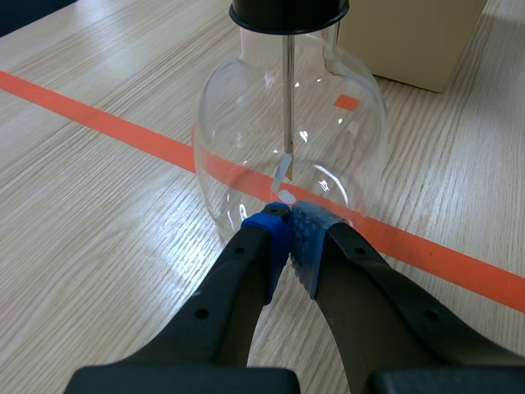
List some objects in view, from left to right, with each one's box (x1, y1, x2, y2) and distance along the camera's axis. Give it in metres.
1. orange tape strip: [0, 71, 525, 313]; 0.163 m
2. cardboard box: [338, 0, 486, 92]; 0.245 m

